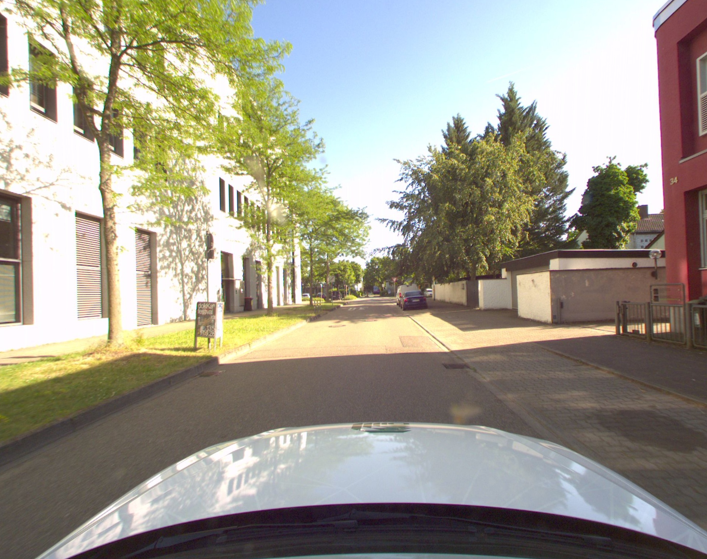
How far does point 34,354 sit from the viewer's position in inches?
363

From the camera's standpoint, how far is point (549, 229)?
2553 cm

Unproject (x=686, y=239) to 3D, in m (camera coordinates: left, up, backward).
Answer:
(-8.35, 1.00, -8.35)

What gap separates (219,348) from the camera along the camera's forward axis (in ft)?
29.6

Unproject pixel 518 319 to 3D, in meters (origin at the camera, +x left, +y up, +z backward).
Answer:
(-6.93, -1.67, -14.26)

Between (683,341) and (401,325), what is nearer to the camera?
(683,341)

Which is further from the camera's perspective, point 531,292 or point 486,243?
point 486,243

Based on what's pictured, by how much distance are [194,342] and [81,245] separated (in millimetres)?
6812

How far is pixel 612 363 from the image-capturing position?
19.9 ft

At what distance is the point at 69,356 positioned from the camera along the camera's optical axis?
28.3 feet

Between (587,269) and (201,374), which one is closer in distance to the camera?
(201,374)

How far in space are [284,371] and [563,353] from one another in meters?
5.83

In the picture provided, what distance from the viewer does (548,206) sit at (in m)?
26.0

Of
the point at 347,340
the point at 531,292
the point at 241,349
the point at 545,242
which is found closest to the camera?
the point at 241,349

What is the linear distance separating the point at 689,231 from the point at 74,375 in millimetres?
13768

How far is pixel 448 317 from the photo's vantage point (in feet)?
57.9

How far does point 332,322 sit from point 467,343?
9.42 metres

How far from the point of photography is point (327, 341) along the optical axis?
10958 mm

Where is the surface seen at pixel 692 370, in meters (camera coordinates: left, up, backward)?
(-5.31, -1.41, -5.15)

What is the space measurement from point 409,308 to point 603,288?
53.4 ft

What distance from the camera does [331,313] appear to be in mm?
26735

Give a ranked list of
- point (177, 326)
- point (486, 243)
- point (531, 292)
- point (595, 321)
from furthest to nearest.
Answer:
point (486, 243)
point (177, 326)
point (531, 292)
point (595, 321)

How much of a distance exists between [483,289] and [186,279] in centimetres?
1683
